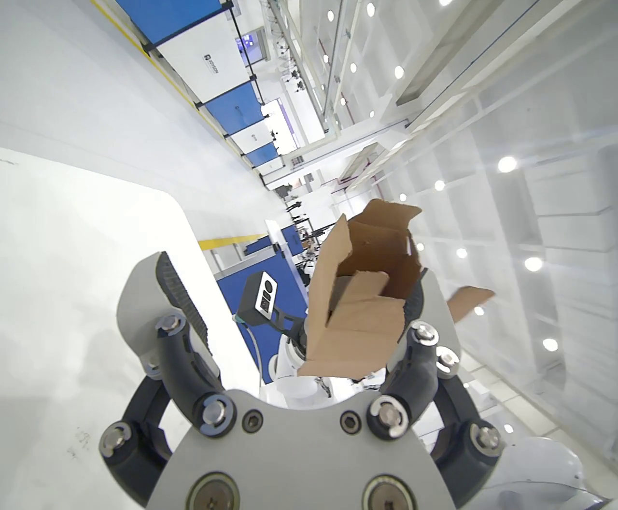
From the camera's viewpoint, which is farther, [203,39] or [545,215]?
[545,215]

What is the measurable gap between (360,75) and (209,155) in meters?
4.690

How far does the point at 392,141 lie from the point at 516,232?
332.2 centimetres

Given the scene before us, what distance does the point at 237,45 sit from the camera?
2986 millimetres

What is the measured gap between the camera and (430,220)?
19.363 ft

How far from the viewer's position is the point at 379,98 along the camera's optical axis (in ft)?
17.305

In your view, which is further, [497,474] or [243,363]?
[243,363]

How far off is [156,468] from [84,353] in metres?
0.260

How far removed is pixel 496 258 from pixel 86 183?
601.7 cm

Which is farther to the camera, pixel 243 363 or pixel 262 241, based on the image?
pixel 262 241

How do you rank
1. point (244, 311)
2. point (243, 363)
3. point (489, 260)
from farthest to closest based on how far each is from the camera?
point (489, 260), point (243, 363), point (244, 311)

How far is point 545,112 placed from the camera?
2.843m

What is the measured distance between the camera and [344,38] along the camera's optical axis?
4743mm

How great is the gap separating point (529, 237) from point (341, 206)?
174.60 inches

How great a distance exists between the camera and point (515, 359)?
4949 mm

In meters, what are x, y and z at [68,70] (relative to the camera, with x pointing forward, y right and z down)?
(1.249, -1.437, -1.179)

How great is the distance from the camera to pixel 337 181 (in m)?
6.959

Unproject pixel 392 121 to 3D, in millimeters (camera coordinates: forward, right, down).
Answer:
(5315, 2149, -3293)

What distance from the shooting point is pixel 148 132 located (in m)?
1.967

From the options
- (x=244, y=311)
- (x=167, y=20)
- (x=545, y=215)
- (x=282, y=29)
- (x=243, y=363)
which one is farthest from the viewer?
(x=282, y=29)

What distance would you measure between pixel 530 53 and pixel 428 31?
1.555 meters

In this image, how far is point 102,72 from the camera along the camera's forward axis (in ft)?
5.236

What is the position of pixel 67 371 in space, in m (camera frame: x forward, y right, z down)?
(0.209, -0.229, 0.108)
